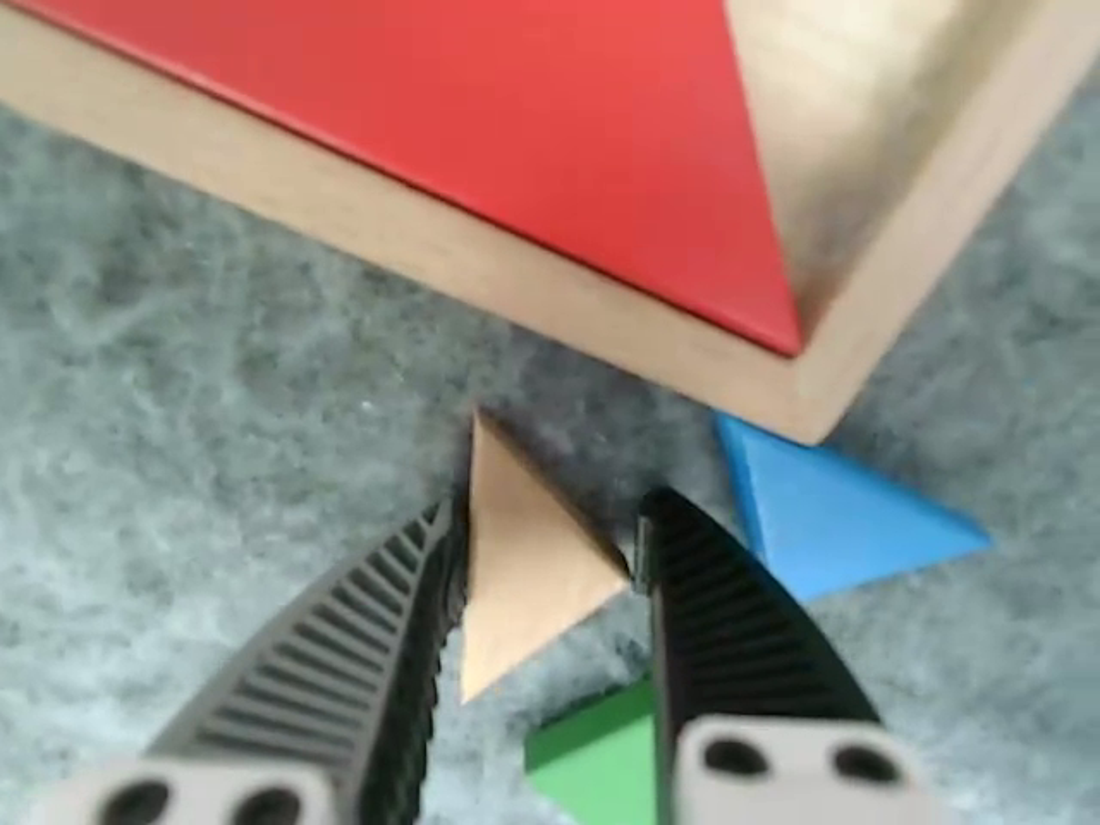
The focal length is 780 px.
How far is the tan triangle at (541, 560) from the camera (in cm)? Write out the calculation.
Physical span ≈ 2.3 cm
Endpoints: (469, 557), (622, 565)
Span in pixels = √((622 − 469)² + (565 − 557)²) = 153 px
Depth = focal length × physical span / span in pixels = 780 × 2.3 / 153 = 11.7 cm
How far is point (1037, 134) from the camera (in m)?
0.093
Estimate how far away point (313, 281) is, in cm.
10.0
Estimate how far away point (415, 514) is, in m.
0.119
